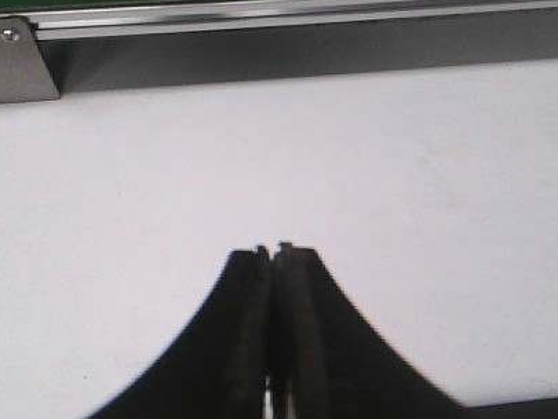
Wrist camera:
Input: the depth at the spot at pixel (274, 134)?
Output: 0.34 meters.
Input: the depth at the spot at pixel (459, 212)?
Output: 0.33 meters.
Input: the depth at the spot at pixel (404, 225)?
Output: 0.33 meters.
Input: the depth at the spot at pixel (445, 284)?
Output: 0.32 meters.
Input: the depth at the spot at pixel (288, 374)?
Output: 0.09 meters.
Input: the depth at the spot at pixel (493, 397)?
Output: 0.30 meters.
